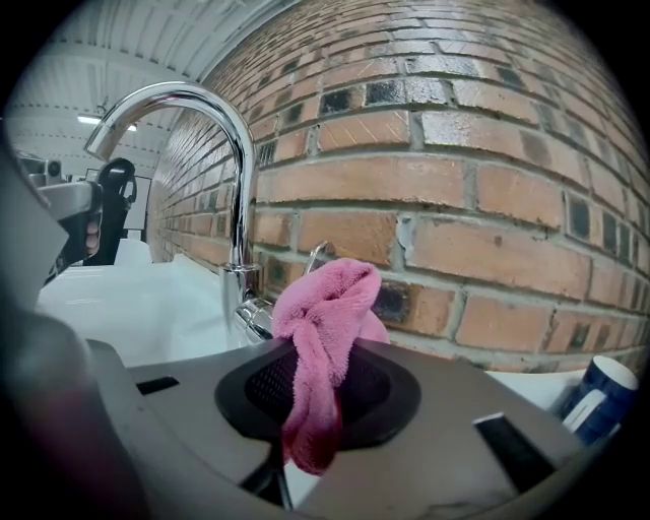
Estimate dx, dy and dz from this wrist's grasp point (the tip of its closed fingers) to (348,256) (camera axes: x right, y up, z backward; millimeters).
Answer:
(35, 55, -53)

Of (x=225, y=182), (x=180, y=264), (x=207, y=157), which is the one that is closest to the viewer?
(x=225, y=182)

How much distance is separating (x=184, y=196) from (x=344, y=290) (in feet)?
2.257

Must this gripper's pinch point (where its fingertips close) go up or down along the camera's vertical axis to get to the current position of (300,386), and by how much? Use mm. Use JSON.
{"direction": "down", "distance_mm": 25}

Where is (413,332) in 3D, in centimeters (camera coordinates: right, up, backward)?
(9.1, -7.4, -13.0)

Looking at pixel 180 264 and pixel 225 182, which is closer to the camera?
pixel 225 182

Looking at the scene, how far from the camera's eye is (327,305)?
9.0 cm

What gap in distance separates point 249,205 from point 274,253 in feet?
0.301

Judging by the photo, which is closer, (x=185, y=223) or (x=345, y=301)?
(x=345, y=301)

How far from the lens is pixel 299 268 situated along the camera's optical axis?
7.57 inches

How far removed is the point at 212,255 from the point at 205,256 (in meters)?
0.047

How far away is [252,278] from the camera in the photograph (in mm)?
140

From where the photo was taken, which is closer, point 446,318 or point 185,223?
point 446,318

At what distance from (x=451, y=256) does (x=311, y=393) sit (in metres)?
0.154

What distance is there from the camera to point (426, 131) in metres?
0.112

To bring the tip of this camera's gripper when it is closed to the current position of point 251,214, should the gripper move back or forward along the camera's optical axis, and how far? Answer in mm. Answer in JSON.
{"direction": "forward", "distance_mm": 28}

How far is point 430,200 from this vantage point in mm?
119

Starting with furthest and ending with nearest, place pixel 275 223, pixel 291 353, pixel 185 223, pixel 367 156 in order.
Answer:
pixel 185 223, pixel 275 223, pixel 367 156, pixel 291 353

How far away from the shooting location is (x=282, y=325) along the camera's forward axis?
0.092 metres

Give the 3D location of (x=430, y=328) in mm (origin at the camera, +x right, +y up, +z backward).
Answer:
(105, -68, -123)

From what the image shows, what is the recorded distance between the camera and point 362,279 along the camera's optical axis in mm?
99

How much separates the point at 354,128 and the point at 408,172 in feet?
0.281

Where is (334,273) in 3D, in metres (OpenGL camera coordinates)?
(0.008, -0.010, -0.100)

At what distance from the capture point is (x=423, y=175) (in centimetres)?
12.0

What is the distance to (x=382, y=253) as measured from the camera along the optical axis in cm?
14.4

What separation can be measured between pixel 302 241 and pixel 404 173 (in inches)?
5.37

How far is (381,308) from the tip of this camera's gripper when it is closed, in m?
0.078
